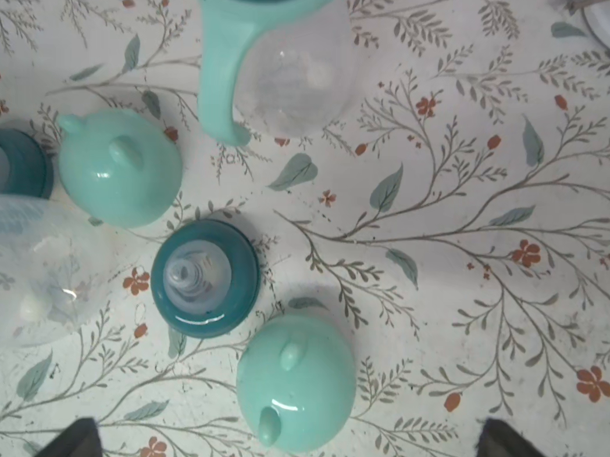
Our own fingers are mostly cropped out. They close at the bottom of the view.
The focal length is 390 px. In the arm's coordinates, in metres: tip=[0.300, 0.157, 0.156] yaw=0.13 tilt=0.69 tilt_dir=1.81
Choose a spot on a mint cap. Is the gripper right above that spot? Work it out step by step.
Mint cap: pixel (296, 381)
Spot straight below the gripper: (310, 382)
Gap right in the image ≈ -0.007 m
Gap up in the image ≈ 0.001 m
Image right, in the arm's axes = (cos(yaw), sin(yaw)) = (cos(0.13), sin(0.13)) = (0.992, 0.130)
Image up, in the arm's axes = (-sin(yaw), cos(yaw)) = (-0.130, 0.992)
Move = gap right × image right + gap up × image up = -0.007 × (0.992, 0.130) + 0.001 × (-0.130, 0.992) = (-0.007, 0.000) m
New position = tip + move = (0.300, 0.157) + (-0.007, 0.000) = (0.293, 0.157) m
Length of the move = √((-0.007)² + 0.000²) = 0.007 m
Lined up (within 0.02 m)? 0.007 < 0.02, so yes
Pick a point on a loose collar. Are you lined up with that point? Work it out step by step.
Loose collar: pixel (205, 276)
Spot straight below the gripper: (310, 382)
Gap right in the image ≈ -0.061 m
Gap up in the image ≈ 0.050 m
Image right, in the arm's axes = (cos(yaw), sin(yaw)) = (cos(0.13), sin(0.13)) = (0.992, 0.130)
Image up, in the arm's axes = (-sin(yaw), cos(yaw)) = (-0.130, 0.992)
Move = gap right × image right + gap up × image up = -0.061 × (0.992, 0.130) + 0.050 × (-0.130, 0.992) = (-0.067, 0.042) m
New position = tip + move = (0.300, 0.157) + (-0.067, 0.042) = (0.233, 0.199) m
Length of the move = √((-0.067)² + 0.042²) = 0.079 m
Lined up (within 0.02 m)? 0.079 ≥ 0.02, so no
